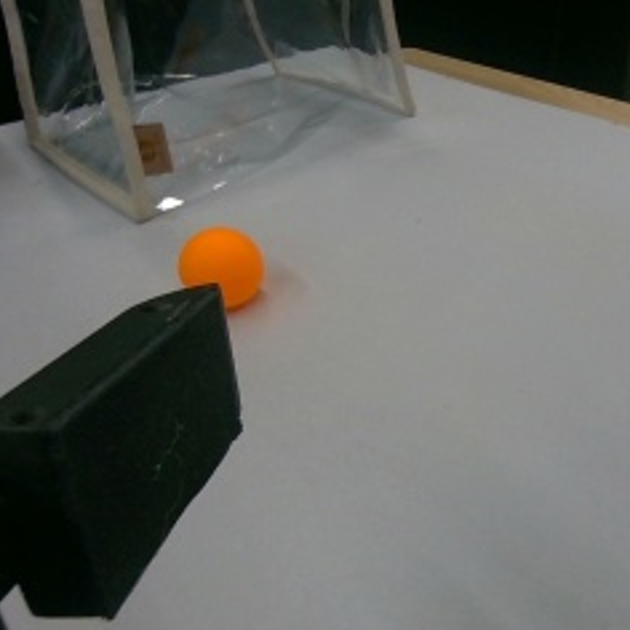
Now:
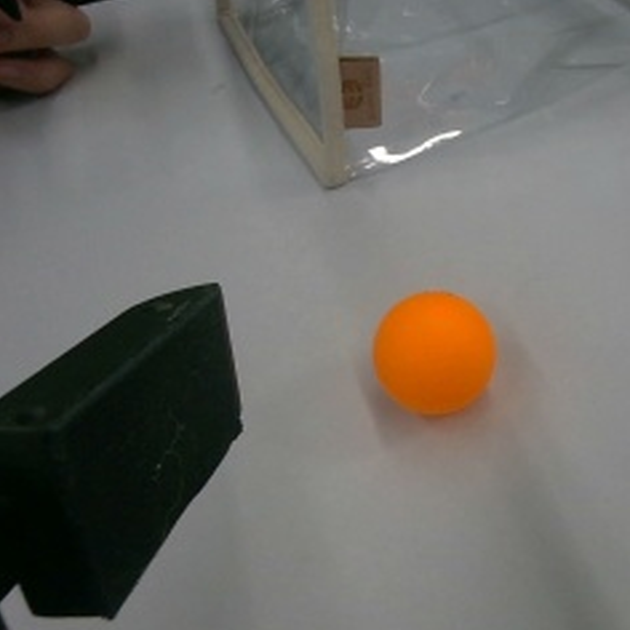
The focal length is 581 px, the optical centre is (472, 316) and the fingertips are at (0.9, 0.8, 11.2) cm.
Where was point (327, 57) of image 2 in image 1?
[122, 125]
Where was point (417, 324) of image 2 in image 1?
[204, 244]
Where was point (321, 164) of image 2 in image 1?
[131, 207]
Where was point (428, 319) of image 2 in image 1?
[211, 240]
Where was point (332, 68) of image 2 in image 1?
[128, 132]
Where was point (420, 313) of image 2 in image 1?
[206, 238]
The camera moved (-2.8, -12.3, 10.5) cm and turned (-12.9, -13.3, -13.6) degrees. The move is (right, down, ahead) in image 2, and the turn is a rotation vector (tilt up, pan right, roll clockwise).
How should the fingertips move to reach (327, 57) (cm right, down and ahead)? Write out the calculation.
In image 1: (122, 125)
Lens distortion: small
Without the rotation = (122, 125) rotated by (12.9, 13.3, 13.6) degrees = (325, -71)
Parallax in y = -71 - 57 = -128 px
Pixels from centre = -71 - 316 = -387 px
Depth = (focal length * move down - pixels from centre * move ahead) / parallax = (581 * (-12.3) - (-387) * 10.5) / (-128) = (-7146.3 - (-4063.5)) / (-128) = -3082.8 / (-128) = 24.1 cm
Right of the camera = (x - centre x) * depth / focal length = (327 - 472) * 24.1 / 581 = -6.0 cm
Down from the camera = (y - centre y) * depth / focal length = (57 - 316) * 24.1 / 581 = -10.7 cm
Offset = (right, down, depth) - fingertips = (-6.0, -10.7, 24.1) - (0.9, 0.8, 11.2) = (-6.9, -11.5, 12.9) cm
Between the fingers? no
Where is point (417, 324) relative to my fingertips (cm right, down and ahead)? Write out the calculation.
In image 1: (204, 244)
Lens distortion: small
Without the rotation = (204, 244) rotated by (12.9, 13.3, 13.6) degrees = (381, 70)
Parallax in y = 70 - 324 = -254 px
Pixels from centre = 70 - 316 = -246 px
Depth = (focal length * move down - pixels from centre * move ahead) / parallax = (581 * (-12.3) - (-246) * 10.5) / (-254) = (-7146.3 - (-2583)) / (-254) = -4563.3 / (-254) = 18.0 cm
Right of the camera = (x - centre x) * depth / focal length = (417 - 472) * 18.0 / 581 = -1.7 cm
Down from the camera = (y - centre y) * depth / focal length = (324 - 316) * 18.0 / 581 = 0.2 cm
Offset = (right, down, depth) - fingertips = (-1.7, 0.2, 18.0) - (0.9, 0.8, 11.2) = (-2.6, -0.6, 6.8) cm
Between the fingers? no
